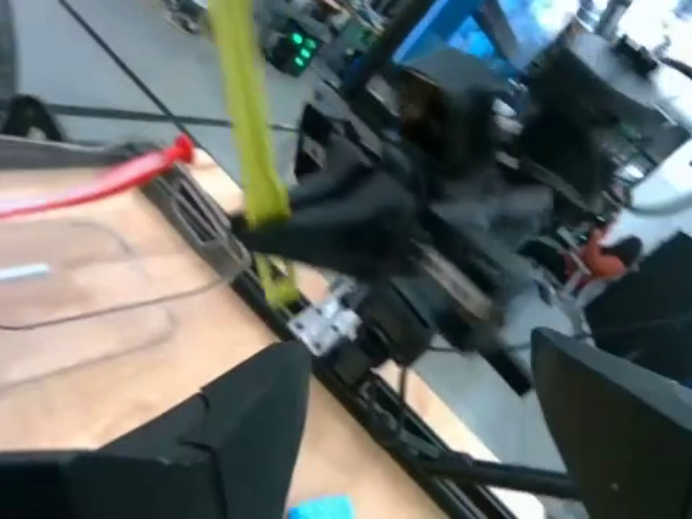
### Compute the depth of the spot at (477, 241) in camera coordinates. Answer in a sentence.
From where the picture was taken, the spot at (477, 241) is about 21 cm away.

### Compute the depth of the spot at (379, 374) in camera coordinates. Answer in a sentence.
From where the picture was taken, the spot at (379, 374) is about 60 cm away.

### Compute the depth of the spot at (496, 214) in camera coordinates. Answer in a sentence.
From where the picture was taken, the spot at (496, 214) is about 27 cm away.

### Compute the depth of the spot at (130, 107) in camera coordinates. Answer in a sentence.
From where the picture was taken, the spot at (130, 107) is about 242 cm away.

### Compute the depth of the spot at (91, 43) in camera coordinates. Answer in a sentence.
From where the picture was taken, the spot at (91, 43) is about 260 cm away.

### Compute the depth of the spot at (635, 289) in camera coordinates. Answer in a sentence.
From where the picture was taken, the spot at (635, 289) is about 363 cm away.

